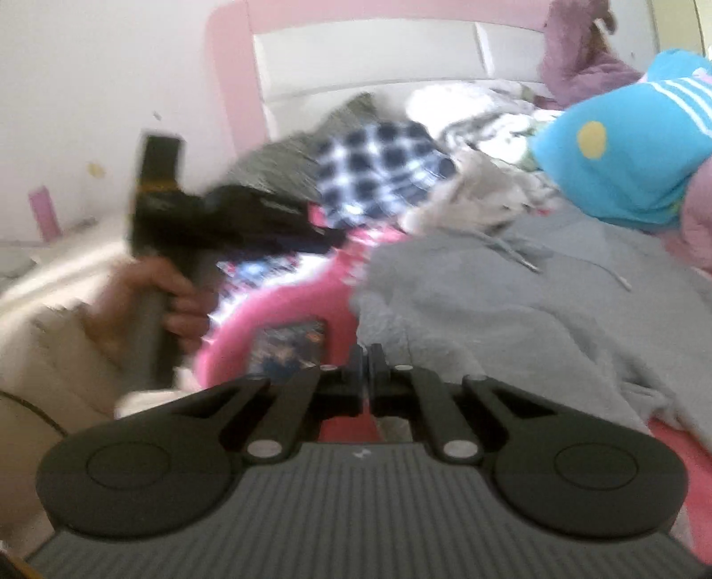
Has the spot at [295, 132] got more than 0.36 meters of space between it and the camera? Answer yes or no. Answer: yes
Distance from camera to the spot at [275, 119]: does it exceed 0.4 meters? Answer yes or no. Answer: yes
How far does the spot at [562, 71] lie from the point of view of this shot? Answer: 0.672 meters
the depth at the spot at [297, 34]? Answer: 0.674 meters
